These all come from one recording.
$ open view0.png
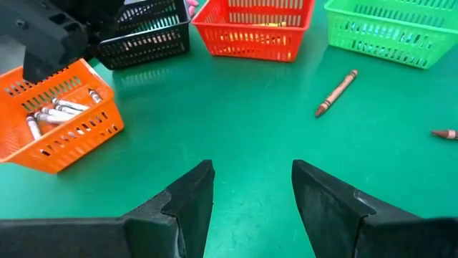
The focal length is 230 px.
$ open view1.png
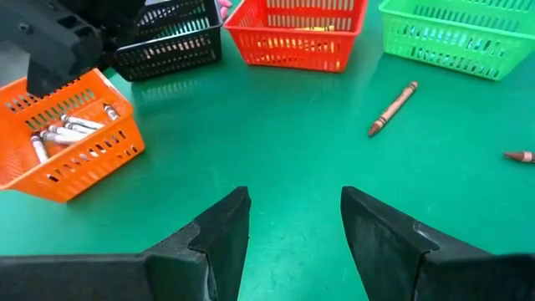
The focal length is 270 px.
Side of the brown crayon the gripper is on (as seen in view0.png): left
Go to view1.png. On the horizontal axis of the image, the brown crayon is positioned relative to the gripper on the right.
